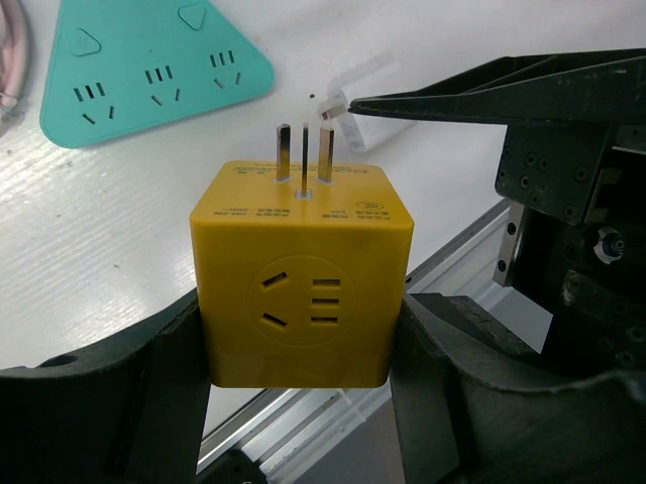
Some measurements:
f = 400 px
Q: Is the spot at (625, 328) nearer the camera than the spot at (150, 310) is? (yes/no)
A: Yes
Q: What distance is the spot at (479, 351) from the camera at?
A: Relative to the camera, the spot at (479, 351) sits at a depth of 85 millimeters.
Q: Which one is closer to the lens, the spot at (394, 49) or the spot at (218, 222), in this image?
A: Of the spot at (218, 222) and the spot at (394, 49), the one nearer the lens is the spot at (218, 222).
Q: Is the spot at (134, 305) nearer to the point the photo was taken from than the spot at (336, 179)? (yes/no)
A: No
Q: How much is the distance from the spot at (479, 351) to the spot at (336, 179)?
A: From the spot at (479, 351) to the spot at (336, 179) it is 69 millimeters.
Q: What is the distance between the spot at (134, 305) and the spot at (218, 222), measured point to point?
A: From the spot at (134, 305) to the spot at (218, 222) it is 239 millimeters.
